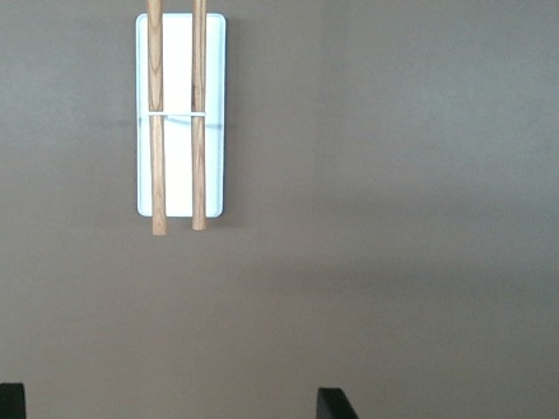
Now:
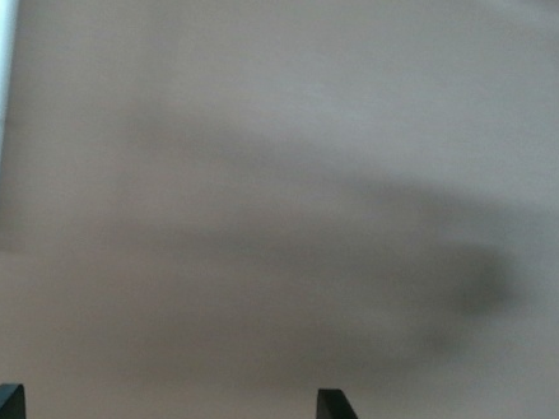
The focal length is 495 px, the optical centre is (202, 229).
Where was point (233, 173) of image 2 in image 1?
[411, 135]
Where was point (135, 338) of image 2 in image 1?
[347, 288]
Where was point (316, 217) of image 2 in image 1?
[497, 161]
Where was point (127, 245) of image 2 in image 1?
[331, 208]
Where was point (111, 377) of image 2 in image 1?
[331, 325]
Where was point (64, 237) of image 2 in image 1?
[280, 208]
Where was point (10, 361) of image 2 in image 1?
[250, 314]
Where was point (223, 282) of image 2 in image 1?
[418, 231]
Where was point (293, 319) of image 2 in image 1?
[493, 260]
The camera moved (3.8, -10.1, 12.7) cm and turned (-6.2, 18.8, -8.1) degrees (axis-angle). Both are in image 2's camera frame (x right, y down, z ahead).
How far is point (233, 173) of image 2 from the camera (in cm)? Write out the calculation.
Same point in image 1: (411, 135)
Lens distortion: small
With the camera's turn undone = (411, 135) rotated by (6.2, -18.8, 8.1) degrees = (254, 106)
Parallax in y = 106 - 173 = -67 px
Pixels from centre = 106 - 229 = -123 px
Depth = (focal length * move down - pixels from centre * move ahead) / parallax = (495 * (-10.1) - (-123) * 12.7) / (-67) = (-4999.5 - (-1562.1)) / (-67) = -3437.4 / (-67) = 51.3 cm
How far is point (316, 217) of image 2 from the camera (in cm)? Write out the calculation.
Same point in image 1: (497, 161)
Lens distortion: small
With the camera's turn undone = (497, 161) rotated by (6.2, -18.8, 8.1) degrees = (319, 145)
Parallax in y = 145 - 217 = -72 px
Pixels from centre = 145 - 229 = -84 px
Depth = (focal length * move down - pixels from centre * move ahead) / parallax = (495 * (-10.1) - (-84) * 12.7) / (-72) = (-4999.5 - (-1066.8)) / (-72) = -3932.7 / (-72) = 54.6 cm
